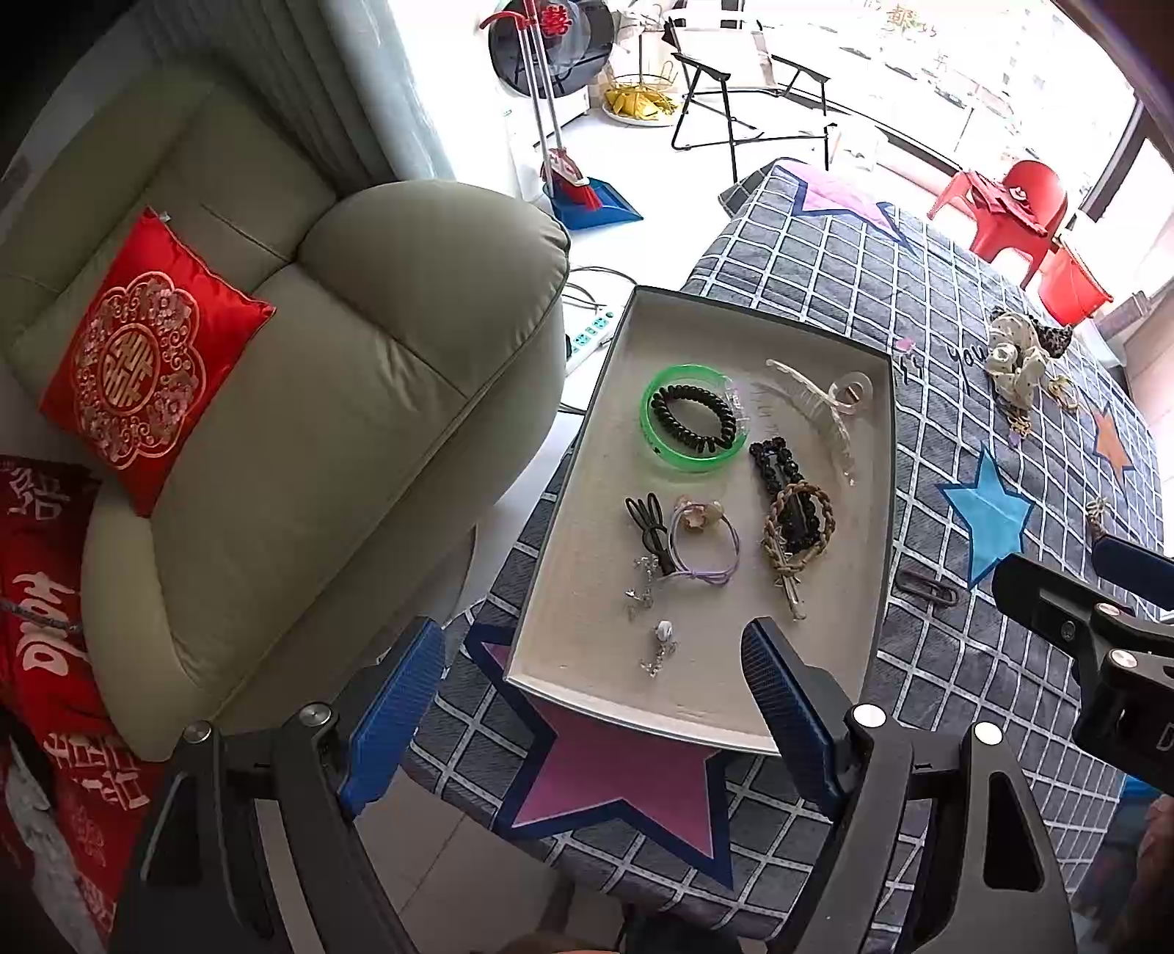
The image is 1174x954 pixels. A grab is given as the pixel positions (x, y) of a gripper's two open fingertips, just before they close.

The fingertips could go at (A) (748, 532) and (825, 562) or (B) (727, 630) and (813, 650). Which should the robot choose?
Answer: A

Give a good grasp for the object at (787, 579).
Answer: [[743, 534], [831, 564]]

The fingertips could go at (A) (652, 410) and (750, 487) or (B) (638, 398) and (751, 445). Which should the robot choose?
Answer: B

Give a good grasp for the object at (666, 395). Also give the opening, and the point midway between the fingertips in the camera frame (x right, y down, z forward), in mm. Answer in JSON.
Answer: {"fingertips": [[632, 406], [754, 442]], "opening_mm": 90, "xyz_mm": [71, -55, 310]}

